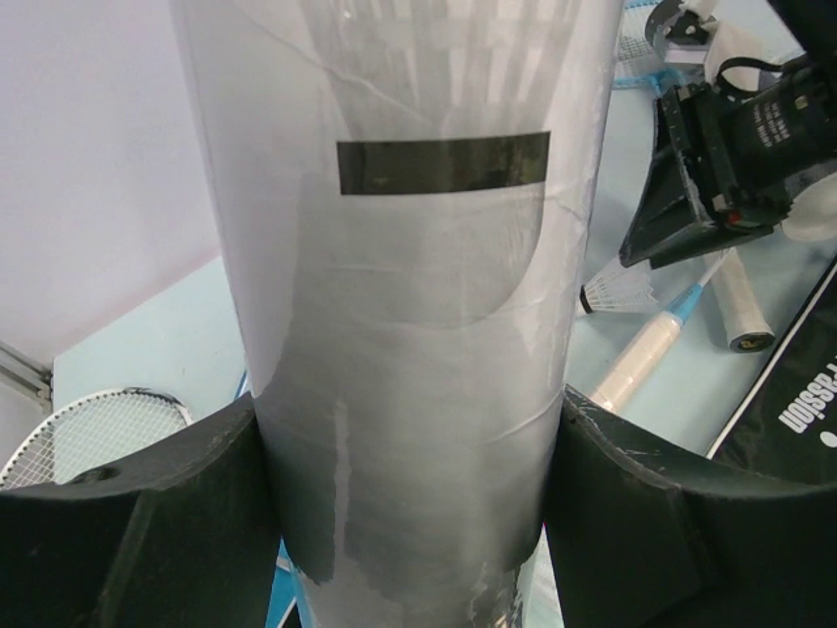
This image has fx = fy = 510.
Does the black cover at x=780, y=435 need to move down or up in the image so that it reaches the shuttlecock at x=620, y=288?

up

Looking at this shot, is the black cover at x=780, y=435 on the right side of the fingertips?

yes

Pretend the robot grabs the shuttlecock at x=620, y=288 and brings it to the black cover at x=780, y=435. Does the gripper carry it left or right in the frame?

right

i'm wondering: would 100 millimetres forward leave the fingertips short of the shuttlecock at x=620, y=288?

yes

